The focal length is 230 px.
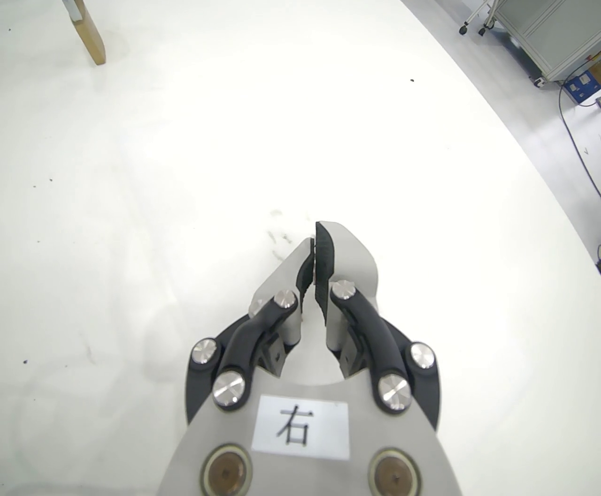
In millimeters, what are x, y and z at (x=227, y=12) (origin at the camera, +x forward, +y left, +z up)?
(204, 76, 223)

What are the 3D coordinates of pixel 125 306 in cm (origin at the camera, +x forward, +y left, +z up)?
(12.3, 10.4, -4.0)

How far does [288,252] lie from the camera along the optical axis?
0.486 feet

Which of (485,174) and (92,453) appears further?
(485,174)

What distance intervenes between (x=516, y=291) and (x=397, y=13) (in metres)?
0.350

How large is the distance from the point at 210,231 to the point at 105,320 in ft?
0.257

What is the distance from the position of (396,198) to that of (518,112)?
2.420 meters

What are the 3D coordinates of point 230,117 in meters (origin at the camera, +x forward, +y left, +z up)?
(0.170, 0.057, 0.093)

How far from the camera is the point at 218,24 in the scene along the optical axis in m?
0.196

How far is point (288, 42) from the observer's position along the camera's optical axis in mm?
207

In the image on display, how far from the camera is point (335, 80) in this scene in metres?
0.205

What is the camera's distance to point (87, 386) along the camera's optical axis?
10.8 cm

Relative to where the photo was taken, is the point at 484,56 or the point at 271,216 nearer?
the point at 271,216

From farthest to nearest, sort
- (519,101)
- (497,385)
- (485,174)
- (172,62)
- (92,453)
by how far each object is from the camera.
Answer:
(519,101) → (485,174) → (172,62) → (497,385) → (92,453)

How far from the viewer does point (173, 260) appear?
134 mm

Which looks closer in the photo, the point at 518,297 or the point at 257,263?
the point at 257,263

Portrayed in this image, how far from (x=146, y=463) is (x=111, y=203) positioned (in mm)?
152

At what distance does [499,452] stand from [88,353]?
0.278m

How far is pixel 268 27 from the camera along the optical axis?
20.8 centimetres

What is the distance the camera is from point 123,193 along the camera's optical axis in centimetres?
14.0

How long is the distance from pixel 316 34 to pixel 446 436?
360 millimetres

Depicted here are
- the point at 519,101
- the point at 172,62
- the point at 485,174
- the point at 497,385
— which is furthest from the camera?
the point at 519,101

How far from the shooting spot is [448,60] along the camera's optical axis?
258mm
